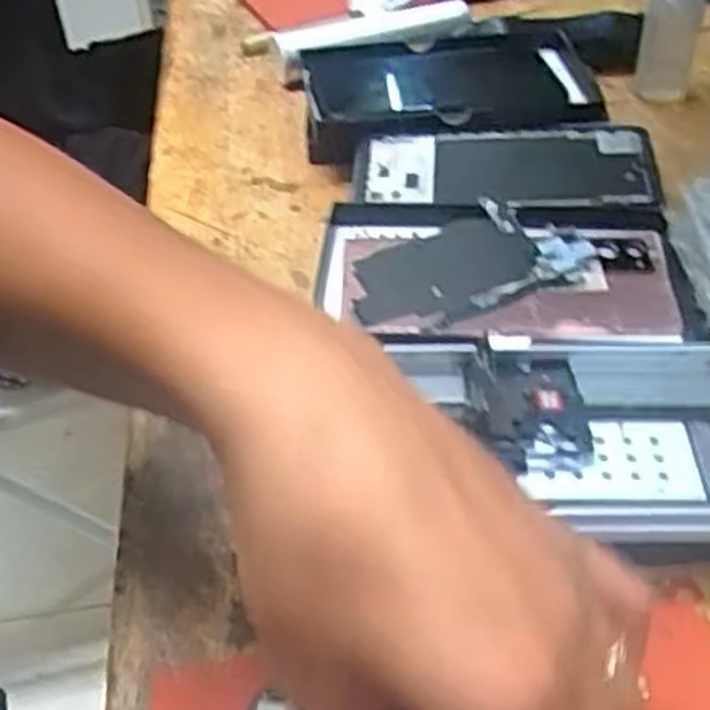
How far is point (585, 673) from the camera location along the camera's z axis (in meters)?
0.225

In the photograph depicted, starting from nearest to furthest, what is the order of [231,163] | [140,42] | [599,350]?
[599,350], [231,163], [140,42]

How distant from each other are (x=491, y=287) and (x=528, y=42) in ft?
0.797

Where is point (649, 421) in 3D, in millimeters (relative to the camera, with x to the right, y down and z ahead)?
(121, 27, 360)

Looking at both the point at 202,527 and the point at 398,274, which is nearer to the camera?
the point at 202,527

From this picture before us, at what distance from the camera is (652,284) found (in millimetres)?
427

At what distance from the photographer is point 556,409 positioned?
36.2 cm

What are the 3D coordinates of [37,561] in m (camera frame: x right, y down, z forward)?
(-0.441, 0.290, 1.272)

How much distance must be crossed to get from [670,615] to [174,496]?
20.5 cm

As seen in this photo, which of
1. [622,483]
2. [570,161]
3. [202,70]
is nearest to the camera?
[622,483]

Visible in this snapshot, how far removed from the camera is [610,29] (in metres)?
0.613

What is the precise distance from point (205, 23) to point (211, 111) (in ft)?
0.426

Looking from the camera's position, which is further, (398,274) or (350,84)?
(350,84)

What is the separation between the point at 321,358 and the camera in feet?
0.736

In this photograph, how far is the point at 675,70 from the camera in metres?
0.600

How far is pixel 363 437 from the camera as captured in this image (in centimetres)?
21.3

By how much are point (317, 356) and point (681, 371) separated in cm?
22.1

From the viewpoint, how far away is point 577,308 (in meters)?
0.419

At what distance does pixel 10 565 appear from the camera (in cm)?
127.8

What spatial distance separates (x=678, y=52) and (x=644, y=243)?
0.220m

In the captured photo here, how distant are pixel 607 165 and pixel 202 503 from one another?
11.02 inches

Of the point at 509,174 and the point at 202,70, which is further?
the point at 202,70

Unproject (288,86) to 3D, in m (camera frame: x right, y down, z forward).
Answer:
(-0.044, -0.182, 0.630)
